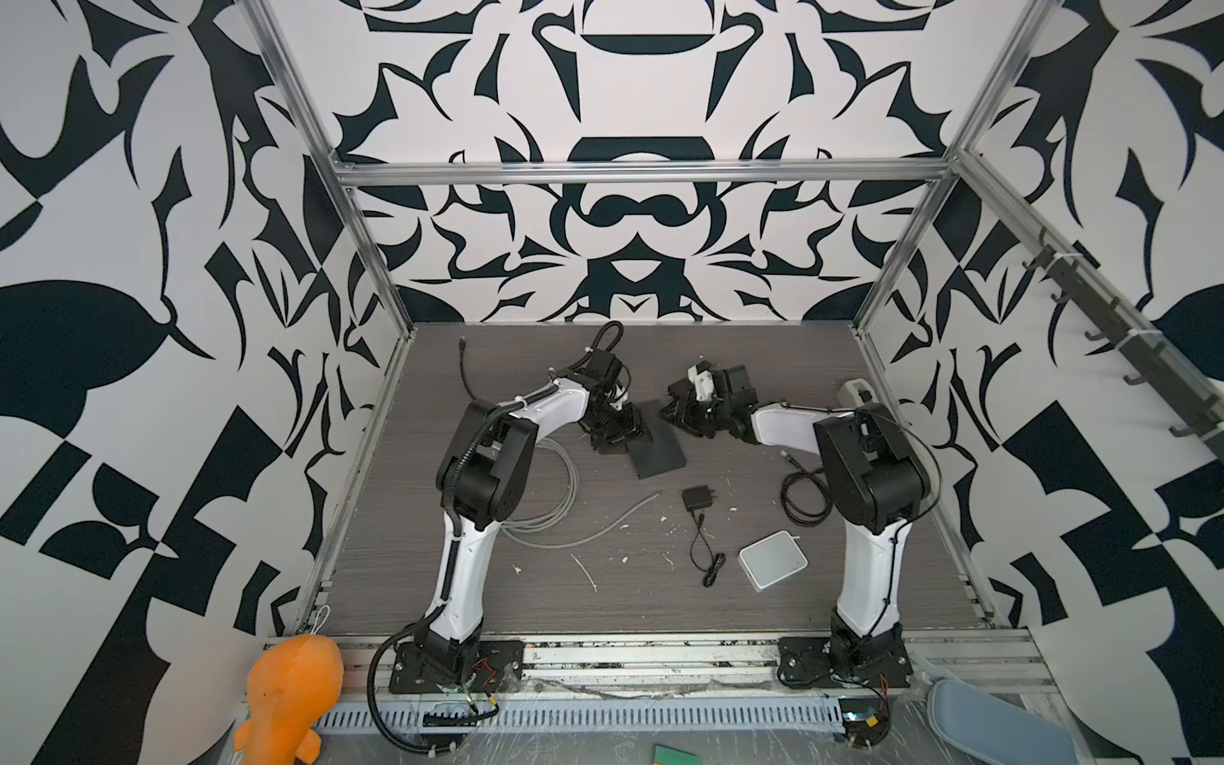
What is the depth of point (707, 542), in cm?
87.9
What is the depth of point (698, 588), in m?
0.833
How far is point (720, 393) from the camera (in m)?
0.867
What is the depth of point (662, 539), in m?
0.891
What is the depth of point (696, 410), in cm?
92.7
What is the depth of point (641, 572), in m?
0.860
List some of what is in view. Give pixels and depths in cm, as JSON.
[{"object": "grey coiled ethernet cable", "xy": [558, 532], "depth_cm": 89.9}, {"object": "black power adapter", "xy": [696, 498], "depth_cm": 92.3}, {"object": "black coiled cable", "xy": [804, 520], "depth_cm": 90.7}, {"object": "white square router box", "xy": [775, 557], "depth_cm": 85.8}]
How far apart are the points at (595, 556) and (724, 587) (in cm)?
23.1
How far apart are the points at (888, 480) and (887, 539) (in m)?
0.077
